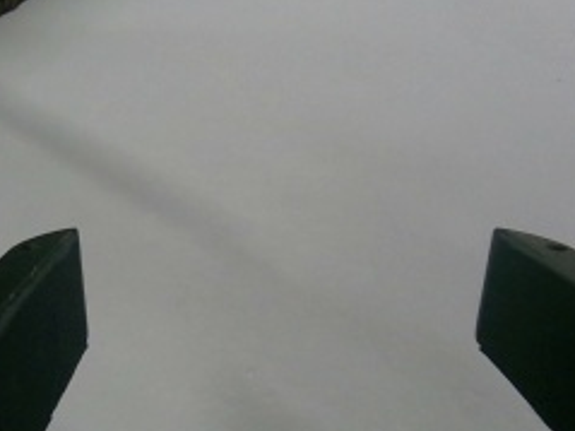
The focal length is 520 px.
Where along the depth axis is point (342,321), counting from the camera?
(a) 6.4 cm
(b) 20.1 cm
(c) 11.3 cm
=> (b) 20.1 cm
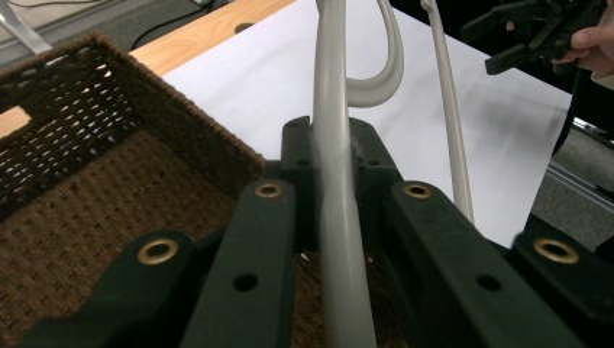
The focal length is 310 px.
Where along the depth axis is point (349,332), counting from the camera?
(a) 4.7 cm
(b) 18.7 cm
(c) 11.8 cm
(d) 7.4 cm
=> (d) 7.4 cm
